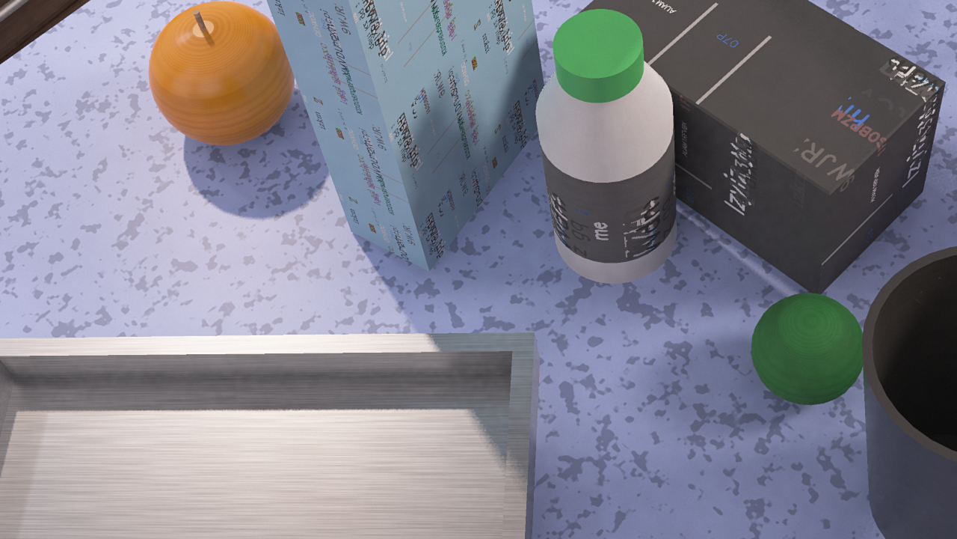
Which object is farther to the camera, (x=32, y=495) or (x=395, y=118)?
(x=32, y=495)

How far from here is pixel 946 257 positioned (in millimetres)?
444

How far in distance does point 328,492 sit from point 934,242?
24.8 cm

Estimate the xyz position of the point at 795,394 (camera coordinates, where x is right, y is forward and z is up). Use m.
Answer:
(0.110, 0.517, -0.043)

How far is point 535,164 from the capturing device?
612mm

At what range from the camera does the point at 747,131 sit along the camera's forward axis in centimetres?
52.2

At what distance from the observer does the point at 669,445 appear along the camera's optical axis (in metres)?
0.54

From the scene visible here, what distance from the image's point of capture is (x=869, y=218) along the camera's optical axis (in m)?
0.55

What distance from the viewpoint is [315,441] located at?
0.55 meters

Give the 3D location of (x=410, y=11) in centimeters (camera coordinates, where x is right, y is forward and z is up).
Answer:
(-2.2, 49.3, 8.5)

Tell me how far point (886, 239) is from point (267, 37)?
26.0 cm

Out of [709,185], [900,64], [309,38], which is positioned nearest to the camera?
[309,38]

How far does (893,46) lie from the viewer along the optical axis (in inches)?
24.43

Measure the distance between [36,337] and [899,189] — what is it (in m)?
0.33

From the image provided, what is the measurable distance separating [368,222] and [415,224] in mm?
32

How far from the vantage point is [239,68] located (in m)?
0.60

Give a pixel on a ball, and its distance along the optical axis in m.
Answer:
[807,349], 0.509 m
